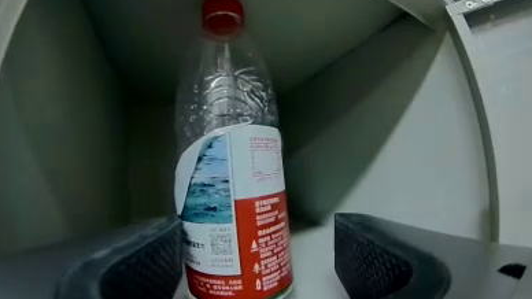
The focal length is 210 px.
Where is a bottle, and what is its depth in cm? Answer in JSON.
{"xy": [229, 195], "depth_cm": 9.1}
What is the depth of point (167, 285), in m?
0.064
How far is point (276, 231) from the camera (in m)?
0.096
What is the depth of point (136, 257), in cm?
4.9
